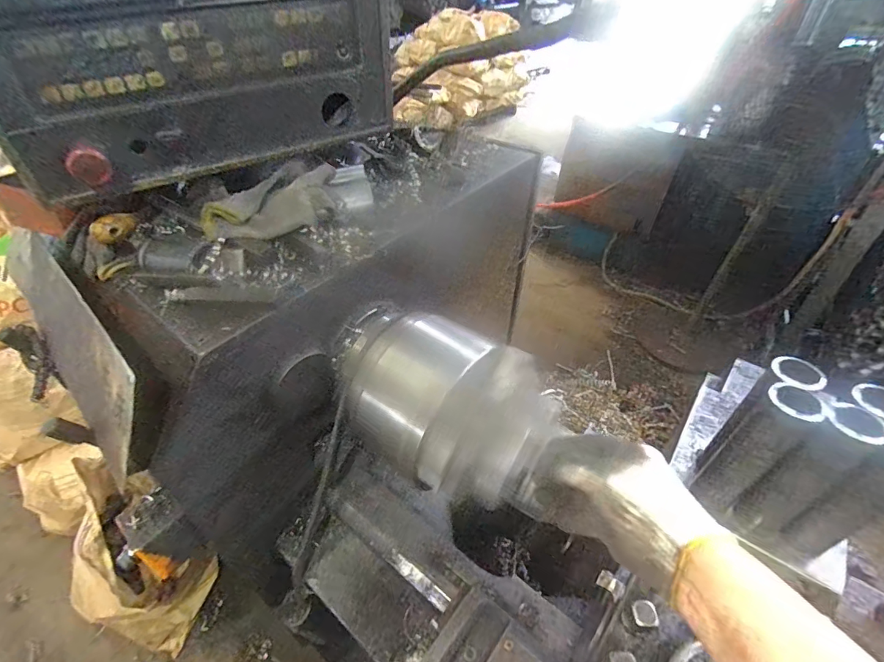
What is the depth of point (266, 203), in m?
0.53
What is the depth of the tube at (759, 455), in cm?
47.2
